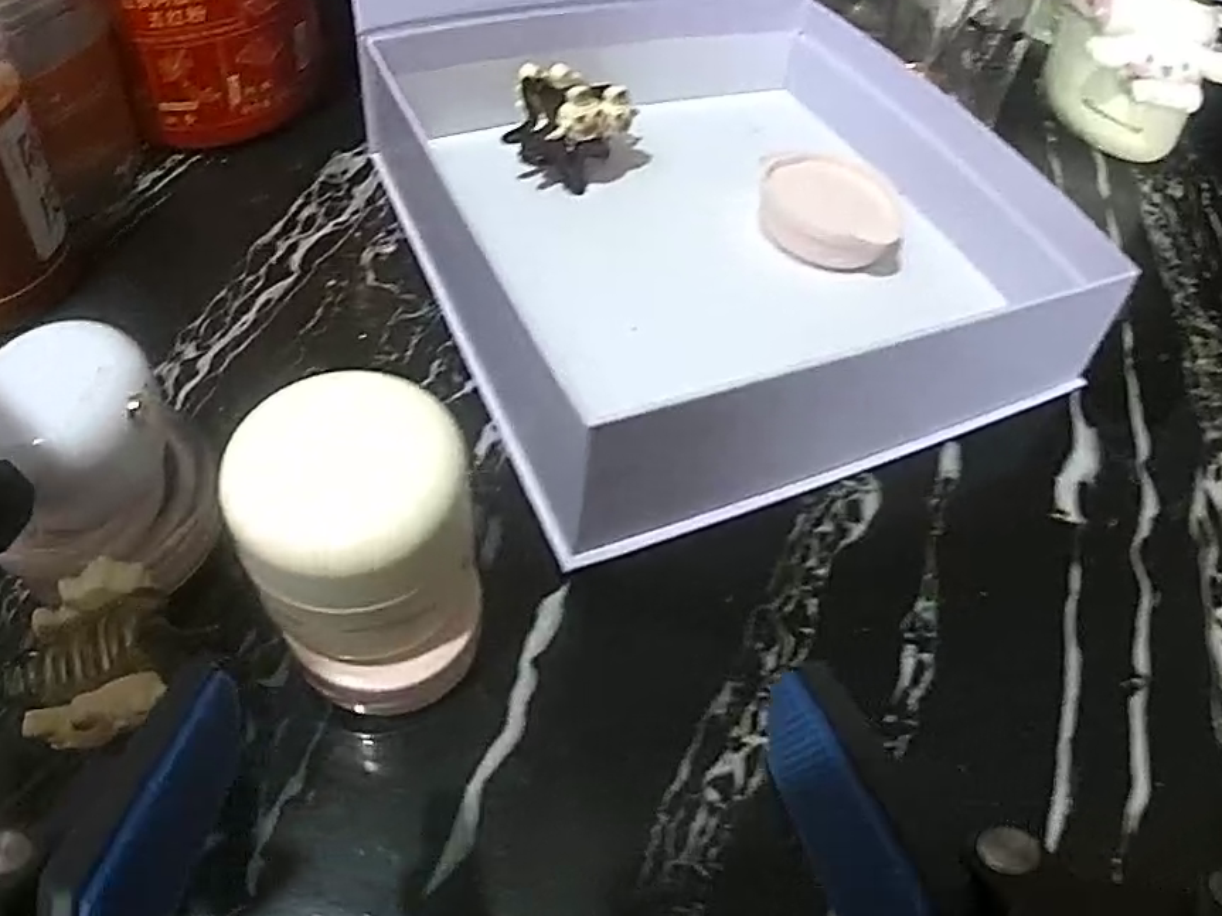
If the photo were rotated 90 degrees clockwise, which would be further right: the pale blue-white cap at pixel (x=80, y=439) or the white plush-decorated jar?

The white plush-decorated jar

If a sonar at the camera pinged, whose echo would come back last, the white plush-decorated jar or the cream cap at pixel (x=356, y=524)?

The white plush-decorated jar

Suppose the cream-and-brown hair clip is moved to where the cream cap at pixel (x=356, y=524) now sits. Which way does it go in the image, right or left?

Right

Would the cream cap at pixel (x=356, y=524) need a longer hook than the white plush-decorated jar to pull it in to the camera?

No

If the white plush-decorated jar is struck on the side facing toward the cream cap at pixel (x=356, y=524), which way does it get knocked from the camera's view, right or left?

Right

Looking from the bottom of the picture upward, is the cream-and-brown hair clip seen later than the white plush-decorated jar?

No

